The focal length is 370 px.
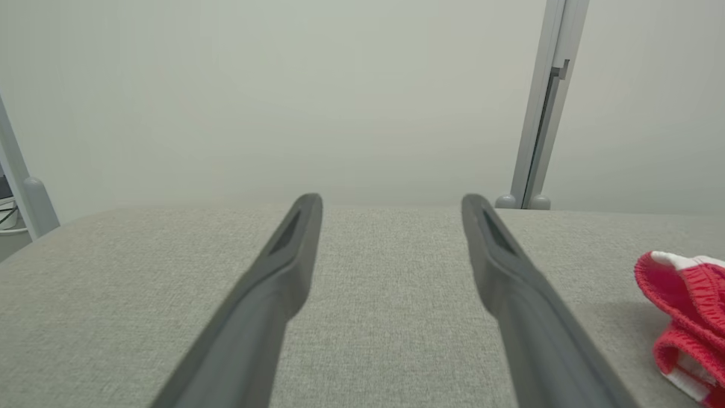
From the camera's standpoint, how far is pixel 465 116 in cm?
66.3

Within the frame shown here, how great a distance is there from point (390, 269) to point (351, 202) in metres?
0.462

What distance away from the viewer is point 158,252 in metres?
0.369

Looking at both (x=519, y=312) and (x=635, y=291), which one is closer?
(x=519, y=312)

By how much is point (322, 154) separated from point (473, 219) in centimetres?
65.8

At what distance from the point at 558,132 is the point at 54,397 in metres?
0.744

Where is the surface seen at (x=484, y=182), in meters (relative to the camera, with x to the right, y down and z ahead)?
(0.248, -0.043, 0.726)

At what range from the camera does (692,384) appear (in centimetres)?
20.2

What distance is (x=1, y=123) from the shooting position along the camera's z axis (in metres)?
0.787

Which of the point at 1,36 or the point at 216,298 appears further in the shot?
the point at 1,36

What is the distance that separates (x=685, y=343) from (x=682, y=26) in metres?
0.630

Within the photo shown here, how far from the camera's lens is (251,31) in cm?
62.9

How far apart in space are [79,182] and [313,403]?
2.796 ft

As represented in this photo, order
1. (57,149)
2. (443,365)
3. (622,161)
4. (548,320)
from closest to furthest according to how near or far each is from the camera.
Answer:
1. (548,320)
2. (443,365)
3. (622,161)
4. (57,149)

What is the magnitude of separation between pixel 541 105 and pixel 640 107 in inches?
7.33

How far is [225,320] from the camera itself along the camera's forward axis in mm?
69

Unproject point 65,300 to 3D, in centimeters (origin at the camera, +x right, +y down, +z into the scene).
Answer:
(-23.4, 7.6, 31.2)

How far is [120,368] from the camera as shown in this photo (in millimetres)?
249

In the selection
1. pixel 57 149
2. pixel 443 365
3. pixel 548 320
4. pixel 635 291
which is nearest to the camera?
pixel 548 320

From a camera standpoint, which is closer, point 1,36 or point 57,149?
point 1,36

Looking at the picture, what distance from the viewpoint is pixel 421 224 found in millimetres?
394

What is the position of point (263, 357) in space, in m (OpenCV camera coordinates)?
(-0.017, 0.027, 0.068)

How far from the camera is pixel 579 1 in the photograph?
1.786ft
